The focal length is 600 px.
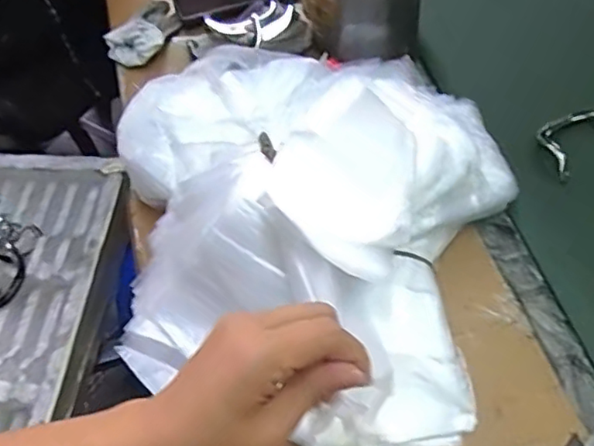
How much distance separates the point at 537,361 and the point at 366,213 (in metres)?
0.199

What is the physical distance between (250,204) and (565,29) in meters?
0.428

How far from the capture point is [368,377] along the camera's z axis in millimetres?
315

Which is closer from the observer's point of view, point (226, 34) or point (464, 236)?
point (464, 236)

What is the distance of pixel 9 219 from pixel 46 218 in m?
0.050

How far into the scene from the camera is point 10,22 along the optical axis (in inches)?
38.64

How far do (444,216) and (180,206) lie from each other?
0.234 m

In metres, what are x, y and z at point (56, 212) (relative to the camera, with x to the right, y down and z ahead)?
(-0.359, -0.015, 0.905)

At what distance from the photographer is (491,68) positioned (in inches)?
26.33

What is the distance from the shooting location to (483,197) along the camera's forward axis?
21.75 inches

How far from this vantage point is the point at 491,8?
2.154ft

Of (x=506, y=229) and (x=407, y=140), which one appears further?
(x=506, y=229)

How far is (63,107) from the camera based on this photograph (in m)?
1.135

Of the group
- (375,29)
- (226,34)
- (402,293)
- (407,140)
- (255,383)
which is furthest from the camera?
(226,34)

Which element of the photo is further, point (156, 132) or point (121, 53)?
point (121, 53)

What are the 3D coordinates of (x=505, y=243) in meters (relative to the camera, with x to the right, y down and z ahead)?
(0.198, 0.019, 0.571)

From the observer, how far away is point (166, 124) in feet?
1.829

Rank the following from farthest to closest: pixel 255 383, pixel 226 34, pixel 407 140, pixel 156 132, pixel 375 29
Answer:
pixel 226 34, pixel 375 29, pixel 156 132, pixel 407 140, pixel 255 383

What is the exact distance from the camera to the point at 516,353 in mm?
510

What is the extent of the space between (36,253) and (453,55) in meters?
0.590

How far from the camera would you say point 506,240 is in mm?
573

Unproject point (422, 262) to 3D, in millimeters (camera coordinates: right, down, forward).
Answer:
(109, 34, 524)

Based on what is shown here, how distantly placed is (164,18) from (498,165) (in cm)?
45.6
